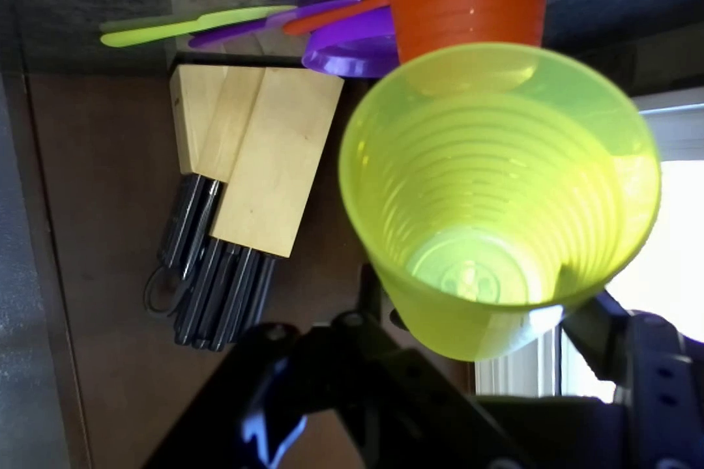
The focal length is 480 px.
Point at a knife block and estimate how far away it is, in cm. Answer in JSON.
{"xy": [251, 113], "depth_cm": 53.0}
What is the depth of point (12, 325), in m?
0.56
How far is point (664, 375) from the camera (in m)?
0.09
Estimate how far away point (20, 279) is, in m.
0.56
